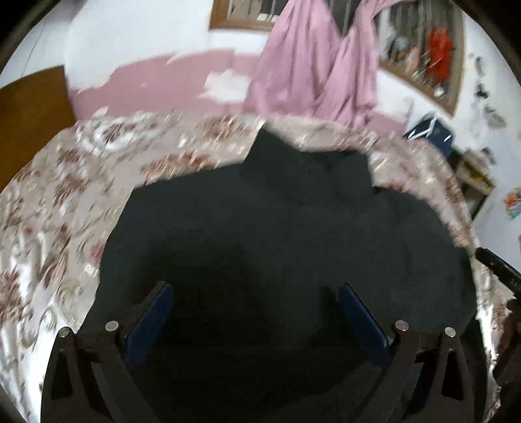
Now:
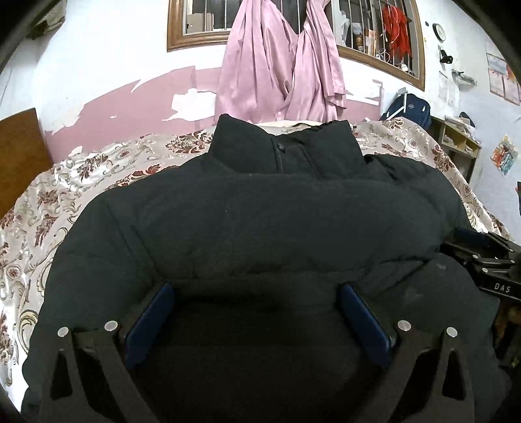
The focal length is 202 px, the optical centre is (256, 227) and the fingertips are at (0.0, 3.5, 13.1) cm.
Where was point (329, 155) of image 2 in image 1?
[345, 183]
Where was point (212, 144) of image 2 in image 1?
[249, 154]
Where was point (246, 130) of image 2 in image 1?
[279, 147]
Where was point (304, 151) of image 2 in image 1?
[325, 175]
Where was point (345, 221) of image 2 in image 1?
[347, 254]
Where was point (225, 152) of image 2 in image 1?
[258, 163]
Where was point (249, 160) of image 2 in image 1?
[279, 175]
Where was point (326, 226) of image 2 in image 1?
[332, 255]
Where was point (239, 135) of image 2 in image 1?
[272, 151]
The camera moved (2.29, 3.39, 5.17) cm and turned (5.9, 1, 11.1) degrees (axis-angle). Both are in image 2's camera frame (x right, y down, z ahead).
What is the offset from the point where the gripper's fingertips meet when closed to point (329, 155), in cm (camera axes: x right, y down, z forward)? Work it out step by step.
Match in image 1: (345, 183)
Lens distortion: small
Without the rotation = (345, 183) rotated by (-5.9, -1, -11.1) degrees = (331, 189)
Shift in y = 189 - 155 = 34 px
Pixels from centre = 189 - 227 = -38 px
Depth = (focal length * move down - pixels from centre * move ahead) / shift = (202 * 3.39 - (-38) * 5.17) / 34 = (684.78 - (-196.46)) / 34 = 881.24 / 34 = 25.9 cm
Right of the camera ~ 10.2 cm
Down from the camera ~ -10.2 cm
From the fingertips = (right, down, depth) - fingertips = (10.2, -10.2, 25.9) - (0.0, 3.5, 13.1) = (10.2, -13.7, 12.8) cm
Would the fingertips close on that exact spot? no
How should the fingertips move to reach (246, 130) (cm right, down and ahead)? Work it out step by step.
Match in image 1: (279, 147)
Lens distortion: small
Without the rotation = (279, 147) rotated by (-5.9, -1, -11.1) degrees = (261, 168)
Shift in y = 168 - 130 = 38 px
Pixels from centre = 168 - 227 = -59 px
Depth = (focal length * move down - pixels from centre * move ahead) / shift = (202 * 3.39 - (-59) * 5.17) / 38 = (684.78 - (-305.03)) / 38 = 989.81 / 38 = 26.0 cm
Right of the camera ~ -1.5 cm
Down from the camera ~ -13.5 cm
From the fingertips = (right, down, depth) - fingertips = (-1.5, -13.5, 26.0) - (0.0, 3.5, 13.1) = (-1.5, -17.0, 12.9) cm
Would the fingertips close on that exact spot? no
